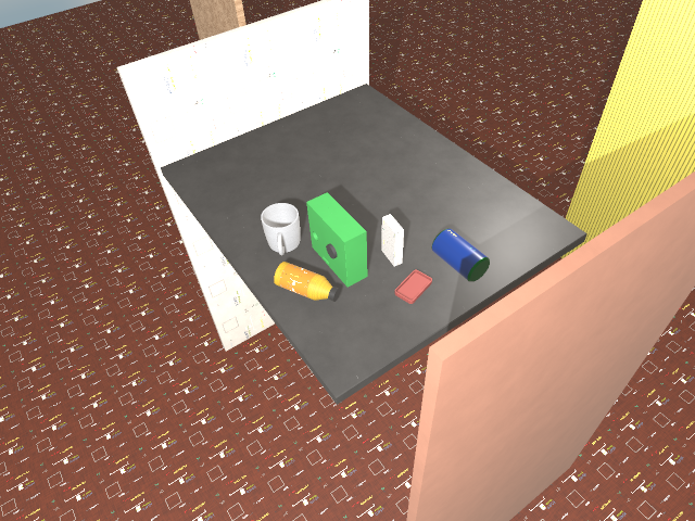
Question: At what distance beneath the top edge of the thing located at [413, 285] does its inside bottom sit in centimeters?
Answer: 0.8 cm.

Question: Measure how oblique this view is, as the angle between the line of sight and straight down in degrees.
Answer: 42°.

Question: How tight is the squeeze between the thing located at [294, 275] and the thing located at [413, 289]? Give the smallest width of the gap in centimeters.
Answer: 12.0 cm.

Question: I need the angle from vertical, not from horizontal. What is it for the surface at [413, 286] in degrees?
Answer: 89°.

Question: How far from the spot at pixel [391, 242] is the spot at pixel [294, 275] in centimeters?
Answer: 22.5 cm.

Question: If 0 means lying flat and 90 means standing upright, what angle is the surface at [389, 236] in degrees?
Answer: 89°.

